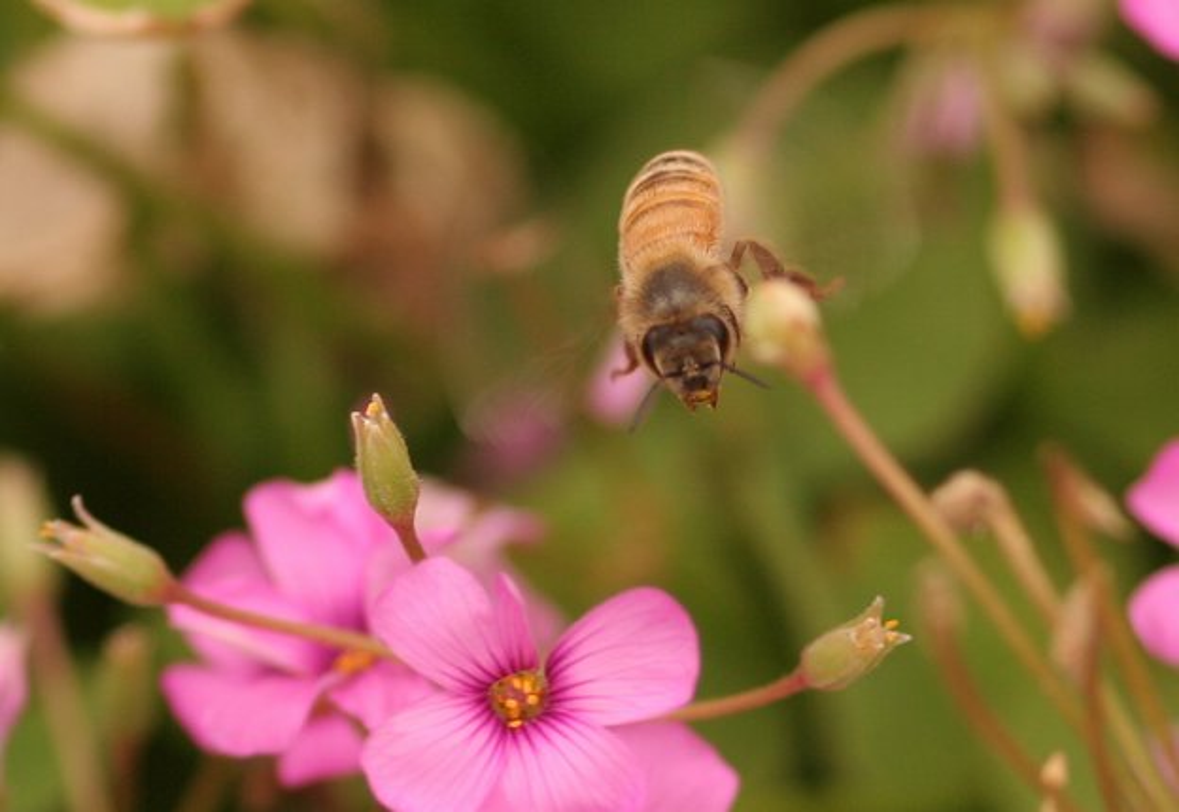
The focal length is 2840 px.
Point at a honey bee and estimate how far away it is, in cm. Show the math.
Position in the image: (681, 278)
Edge pixels: (671, 152), (692, 410)
Size in pixels = sqrt((692 - 671)^2 + (410 - 152)^2) = 259 px
Real size ≈ 1.3 cm
Distance = focal length * real size / size in pixels = 2840 * 1.3 / 259 = 14.3 cm
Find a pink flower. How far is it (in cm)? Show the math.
Position in the image: (307, 588)
Edge pixels: (208, 746), (424, 486)
Size in pixels = sqrt((424 - 208)^2 + (746 - 486)^2) = 338 px
Real size ≈ 1.6 cm
Distance = focal length * real size / size in pixels = 2840 * 1.6 / 338 = 13.4 cm
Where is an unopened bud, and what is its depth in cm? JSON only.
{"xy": [108, 559], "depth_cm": 12.8}
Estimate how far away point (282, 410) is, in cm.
19.2
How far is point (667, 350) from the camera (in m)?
0.134
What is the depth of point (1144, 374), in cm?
19.5
